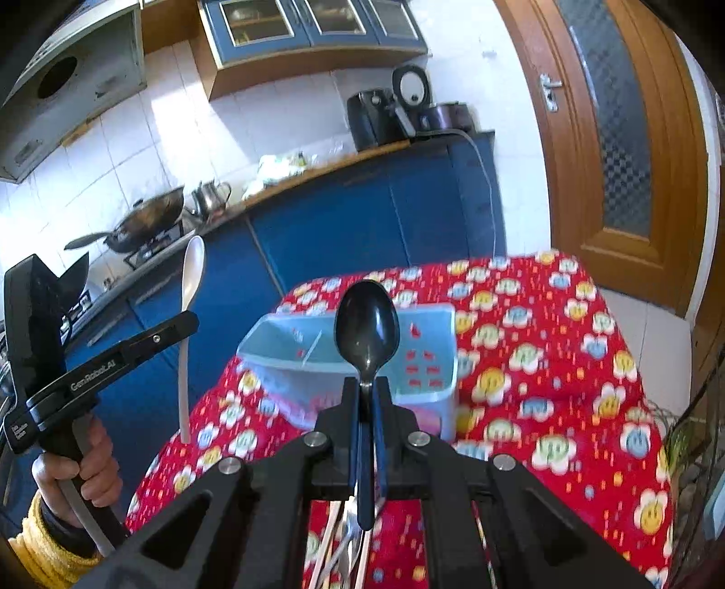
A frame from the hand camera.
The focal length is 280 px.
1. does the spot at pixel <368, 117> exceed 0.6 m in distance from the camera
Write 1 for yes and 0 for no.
1
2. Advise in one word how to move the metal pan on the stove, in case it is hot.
Carefully
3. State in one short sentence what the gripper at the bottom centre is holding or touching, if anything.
It is holding a black spoon.
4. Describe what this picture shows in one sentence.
A kitchen with blue cabinets and a table covered by a red floral cloth, where a gripper holds a black spoon near a light blue plastic bin and a person at the left holds another gripper with a pale spoon.
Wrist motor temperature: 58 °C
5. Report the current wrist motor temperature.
58 °C
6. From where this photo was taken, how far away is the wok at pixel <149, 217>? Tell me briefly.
The wok at pixel <149, 217> has a depth from the camera of 0.614 m.
